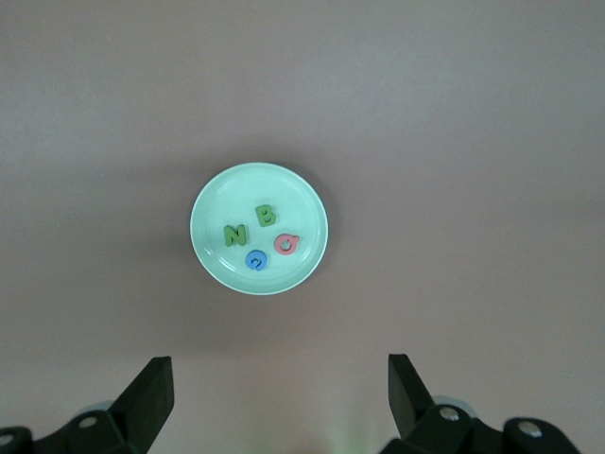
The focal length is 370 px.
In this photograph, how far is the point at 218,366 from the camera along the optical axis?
61.9 centimetres

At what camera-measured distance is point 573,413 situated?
0.645 meters

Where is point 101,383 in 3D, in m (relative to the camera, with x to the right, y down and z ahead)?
(-0.352, 0.269, 0.629)

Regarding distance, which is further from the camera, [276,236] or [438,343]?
[438,343]

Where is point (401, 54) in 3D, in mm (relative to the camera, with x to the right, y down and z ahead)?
(129, -233, 487)

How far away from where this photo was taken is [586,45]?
0.483 metres

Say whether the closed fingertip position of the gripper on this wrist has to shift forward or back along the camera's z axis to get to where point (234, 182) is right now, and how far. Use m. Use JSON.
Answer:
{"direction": "forward", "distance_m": 0.365}

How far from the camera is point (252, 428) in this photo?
654mm

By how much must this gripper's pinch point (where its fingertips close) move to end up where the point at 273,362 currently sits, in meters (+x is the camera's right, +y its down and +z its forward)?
(-0.042, 0.167, 0.453)

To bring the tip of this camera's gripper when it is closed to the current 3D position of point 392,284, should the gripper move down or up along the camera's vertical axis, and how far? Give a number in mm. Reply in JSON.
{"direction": "down", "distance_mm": 28}

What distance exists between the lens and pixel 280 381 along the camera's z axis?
0.627 metres

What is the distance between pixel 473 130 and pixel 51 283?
68.2cm

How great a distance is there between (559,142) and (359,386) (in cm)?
49.1

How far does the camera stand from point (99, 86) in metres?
0.498

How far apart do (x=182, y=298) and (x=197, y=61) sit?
13.87 inches

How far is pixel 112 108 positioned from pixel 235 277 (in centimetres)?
29.7

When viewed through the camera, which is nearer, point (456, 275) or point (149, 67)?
point (149, 67)

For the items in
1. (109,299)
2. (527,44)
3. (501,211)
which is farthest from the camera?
(109,299)

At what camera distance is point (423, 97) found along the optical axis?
1.646ft

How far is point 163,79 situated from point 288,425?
600 millimetres

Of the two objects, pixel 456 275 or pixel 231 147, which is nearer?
pixel 231 147

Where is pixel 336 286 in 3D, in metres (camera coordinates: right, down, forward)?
(0.049, 0.091, 0.578)

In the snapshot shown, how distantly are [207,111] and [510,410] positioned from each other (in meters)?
0.711

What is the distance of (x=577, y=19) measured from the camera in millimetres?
475

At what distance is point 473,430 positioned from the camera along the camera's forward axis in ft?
0.322

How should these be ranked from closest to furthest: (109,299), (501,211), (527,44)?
(527,44), (501,211), (109,299)

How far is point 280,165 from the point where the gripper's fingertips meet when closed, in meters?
0.394
